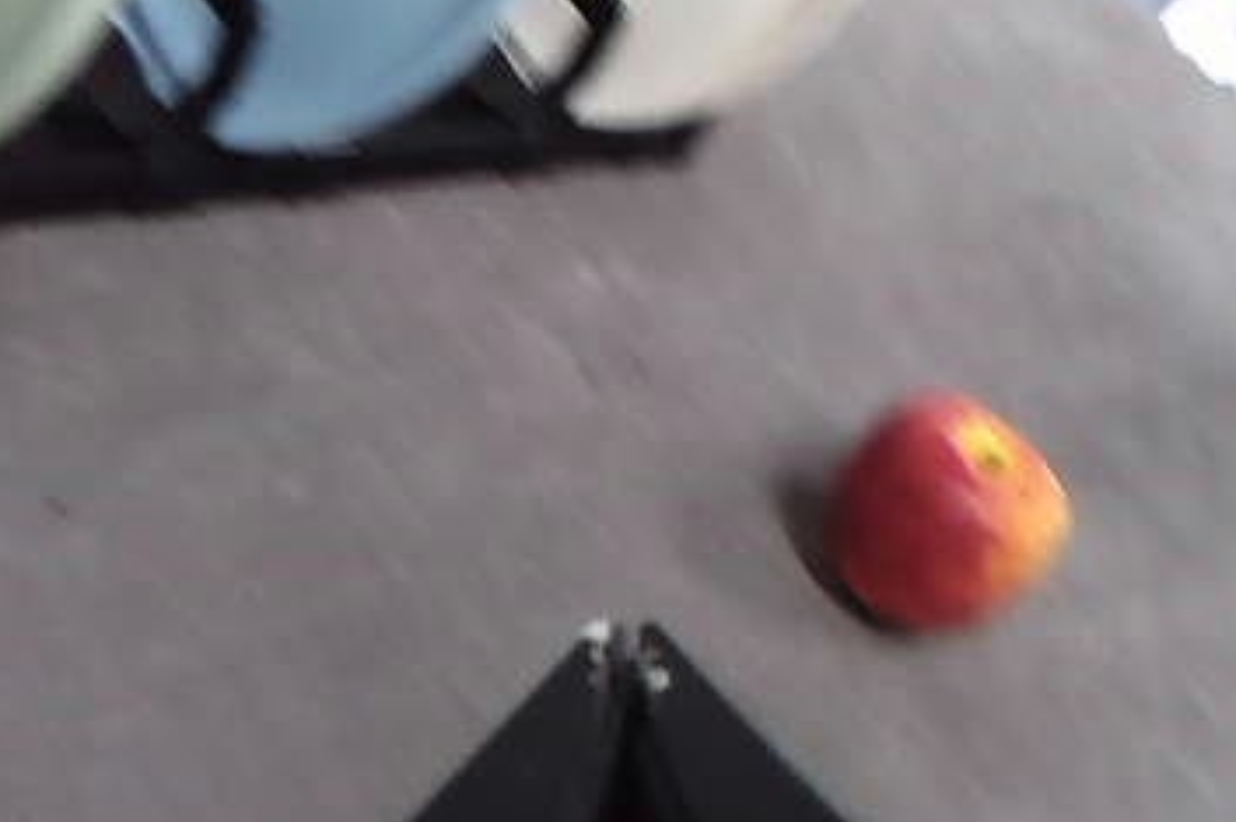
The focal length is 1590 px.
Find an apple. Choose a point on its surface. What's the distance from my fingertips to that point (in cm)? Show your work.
Where the fingertips would meet: at (623, 680), depth ≈ 13.3 cm
Apple: at (943, 515), depth ≈ 48.8 cm
Forward = object depth - fingertip depth = 48.8 - 13.3 = 35.5 cm
Right of the fingertips ≈ 9.8 cm
Down from the fingertips ≈ 2.1 cm
Total distance = sqrt(forward^2 + right^2 + down^2) = sqrt(35.5^2 + 9.8^2 + 2.1^2) = 36.9 cm
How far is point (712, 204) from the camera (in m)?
0.67
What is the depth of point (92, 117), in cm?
51.8
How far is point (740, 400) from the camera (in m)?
0.58
